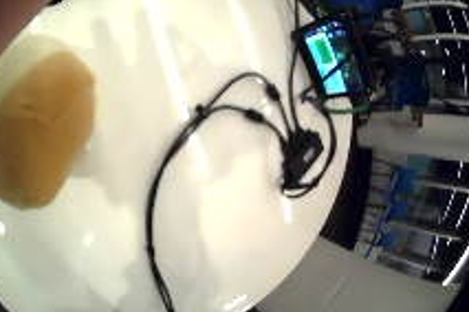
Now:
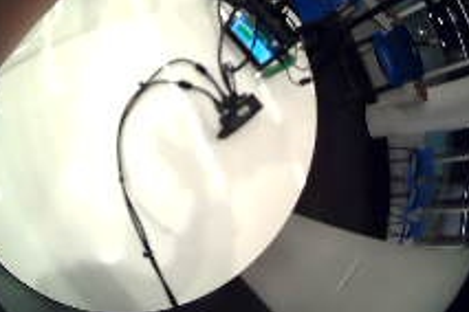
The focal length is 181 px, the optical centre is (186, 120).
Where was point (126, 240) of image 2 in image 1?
[149, 298]
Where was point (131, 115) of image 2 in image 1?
[175, 168]
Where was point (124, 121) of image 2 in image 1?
[163, 178]
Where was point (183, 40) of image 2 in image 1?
[252, 42]
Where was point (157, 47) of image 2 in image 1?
[217, 47]
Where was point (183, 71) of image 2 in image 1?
[253, 94]
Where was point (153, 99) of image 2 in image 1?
[210, 143]
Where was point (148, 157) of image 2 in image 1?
[196, 224]
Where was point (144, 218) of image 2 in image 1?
[176, 279]
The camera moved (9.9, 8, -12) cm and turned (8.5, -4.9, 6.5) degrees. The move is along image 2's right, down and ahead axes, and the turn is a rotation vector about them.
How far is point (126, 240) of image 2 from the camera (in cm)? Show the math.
In image 1: (149, 298)
Lens distortion: too large to triangulate
Depth ≈ 26.4 cm
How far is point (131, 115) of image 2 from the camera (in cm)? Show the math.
In image 1: (175, 168)
Lens distortion: small
With the camera's turn undone = (175, 168) rotated by (-8.5, 4.9, -6.5) degrees = (198, 198)
Disparity in y = 198 - 115 = 83 px
Pixels from centre = 198 - 120 = 78 px
Depth = (focal length · move down - pixels from centre · move ahead) / disparity = (181 · 8 - 78 · (-12)) / 83 = (1448 - (-936)) / 83 = 2384 / 83 = 28.7 cm
